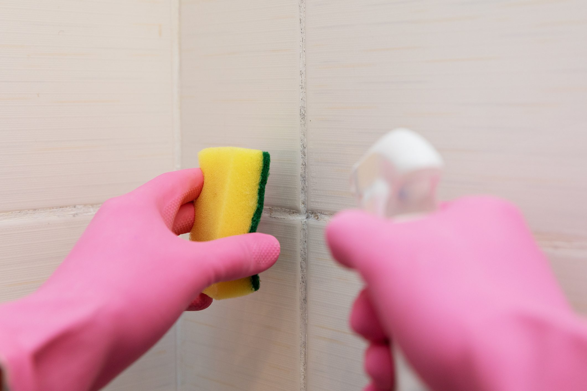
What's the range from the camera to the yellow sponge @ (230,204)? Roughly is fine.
Estimated at 38 cm.
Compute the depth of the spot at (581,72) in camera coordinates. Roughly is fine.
It's roughly 32 cm from the lens.
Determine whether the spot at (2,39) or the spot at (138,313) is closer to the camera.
Going with the spot at (138,313).
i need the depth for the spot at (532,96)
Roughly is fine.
Close to 33 cm.
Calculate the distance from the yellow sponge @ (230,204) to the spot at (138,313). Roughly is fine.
About 9 cm.
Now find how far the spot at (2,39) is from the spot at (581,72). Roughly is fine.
They're about 33 cm apart.
